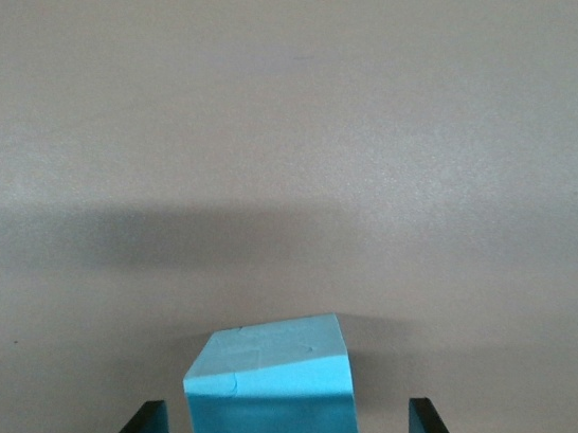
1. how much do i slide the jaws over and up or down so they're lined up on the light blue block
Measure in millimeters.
left 7 millimeters, up 14 millimeters
